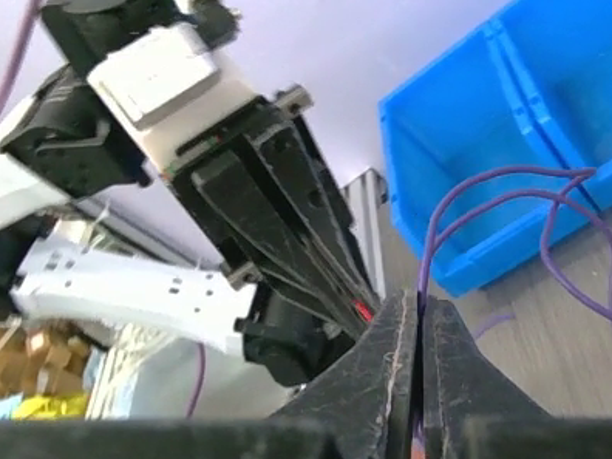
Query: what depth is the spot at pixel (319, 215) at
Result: That's 13.0 inches.
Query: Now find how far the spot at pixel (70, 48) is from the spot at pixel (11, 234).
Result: Roughly 11.4 inches.
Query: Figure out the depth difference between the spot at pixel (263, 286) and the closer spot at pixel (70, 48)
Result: Depth difference is 9.1 inches.
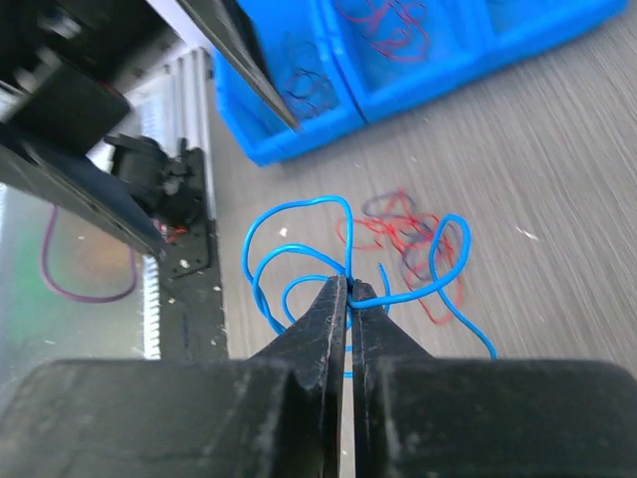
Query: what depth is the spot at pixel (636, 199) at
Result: That's 15.4 inches.
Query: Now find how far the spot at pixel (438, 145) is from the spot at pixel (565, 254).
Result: Roughly 7.5 inches.
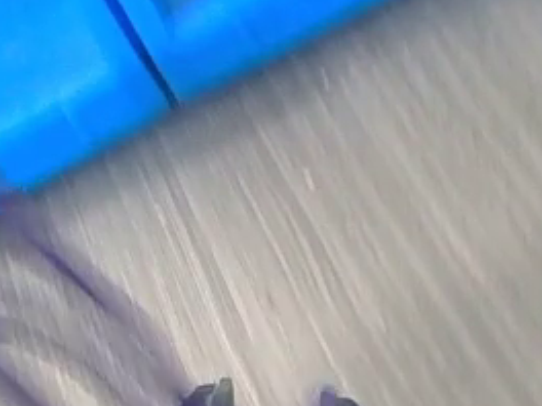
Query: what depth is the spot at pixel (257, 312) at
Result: That's 15.1 inches.
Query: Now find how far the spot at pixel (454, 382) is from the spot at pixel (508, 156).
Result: Roughly 4.1 inches.
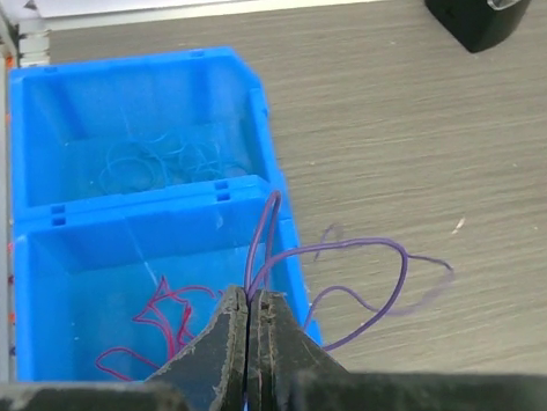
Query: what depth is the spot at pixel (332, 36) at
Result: That's 25.7 inches.
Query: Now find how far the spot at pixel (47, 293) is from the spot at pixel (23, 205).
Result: Roughly 3.1 inches.
